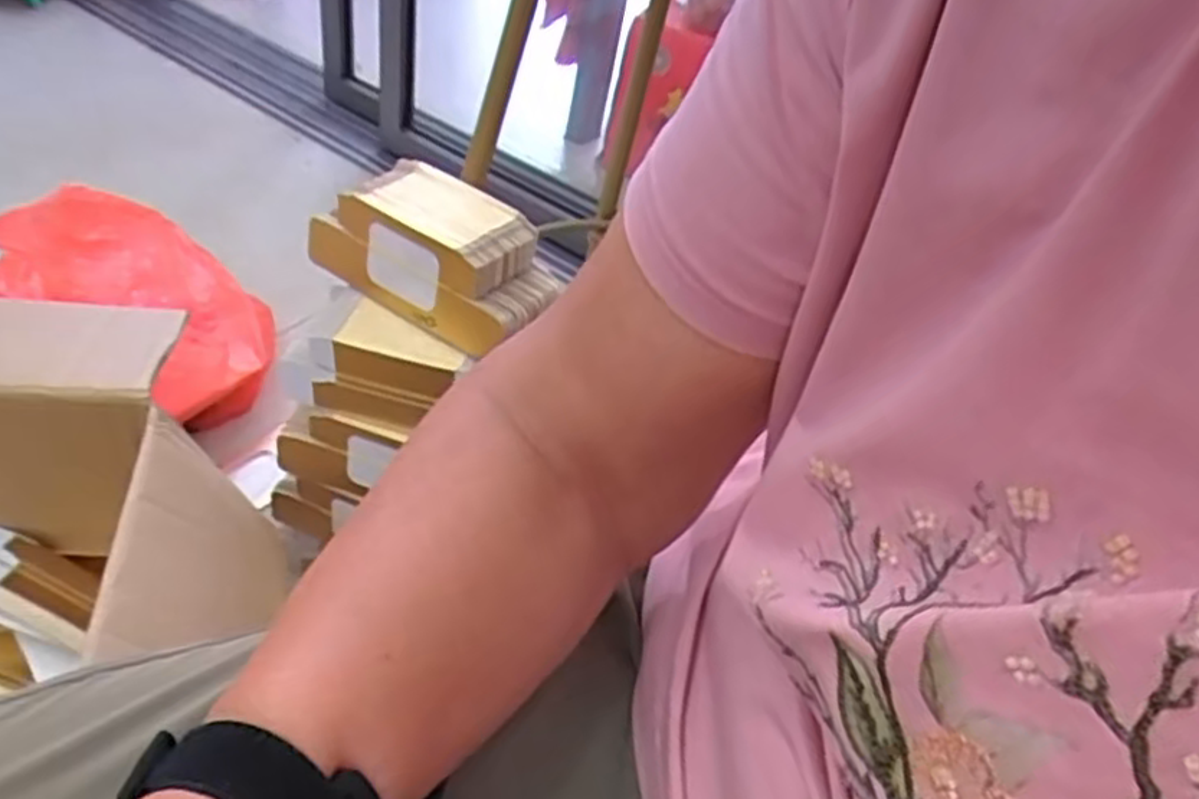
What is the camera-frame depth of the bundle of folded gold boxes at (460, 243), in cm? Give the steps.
Opposite edges: (341, 193), (542, 311)
Real size across the line of sight ≈ 18.4 cm
Size in the image = √((542 − 341)² + (311 − 193)²) = 233 px
Focal length ≈ 930 px
Distance from the camera = focal length × real size ÷ size in the image = 930 × 18.4 ÷ 233 = 73.4 cm
